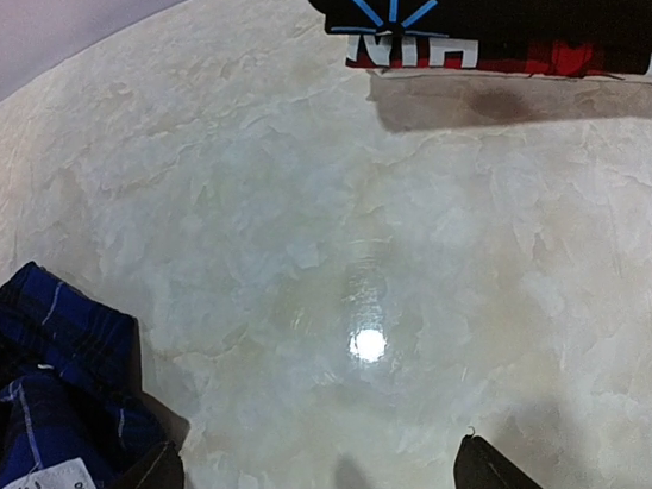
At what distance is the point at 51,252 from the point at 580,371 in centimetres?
37.6

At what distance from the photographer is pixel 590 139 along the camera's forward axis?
19.7 centimetres

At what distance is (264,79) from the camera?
28.0 centimetres

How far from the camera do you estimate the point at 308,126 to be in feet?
0.82

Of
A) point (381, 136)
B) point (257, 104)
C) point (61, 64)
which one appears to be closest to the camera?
point (381, 136)

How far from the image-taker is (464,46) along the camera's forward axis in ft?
0.62

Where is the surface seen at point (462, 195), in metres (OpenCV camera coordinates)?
(0.073, -0.026, 0.208)

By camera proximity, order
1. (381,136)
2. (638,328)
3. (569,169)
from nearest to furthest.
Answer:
1. (638,328)
2. (569,169)
3. (381,136)

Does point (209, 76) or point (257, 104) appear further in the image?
point (209, 76)

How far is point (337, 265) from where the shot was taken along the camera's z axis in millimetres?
213

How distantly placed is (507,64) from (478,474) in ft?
0.67

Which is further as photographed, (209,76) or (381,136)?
(209,76)

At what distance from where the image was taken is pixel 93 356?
212mm

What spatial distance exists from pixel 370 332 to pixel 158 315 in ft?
0.43

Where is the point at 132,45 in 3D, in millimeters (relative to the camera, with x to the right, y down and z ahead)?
(-204, -213, 364)

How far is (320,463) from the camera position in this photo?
17.9 centimetres

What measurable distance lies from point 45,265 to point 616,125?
428 millimetres

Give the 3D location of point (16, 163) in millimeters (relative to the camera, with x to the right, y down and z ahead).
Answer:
(-351, -95, 362)

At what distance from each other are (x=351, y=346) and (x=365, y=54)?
155 mm

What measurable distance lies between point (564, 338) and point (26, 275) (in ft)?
1.18

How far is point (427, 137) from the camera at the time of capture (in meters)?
0.23

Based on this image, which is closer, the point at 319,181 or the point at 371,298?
the point at 371,298

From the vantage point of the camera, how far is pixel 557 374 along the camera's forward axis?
163 mm
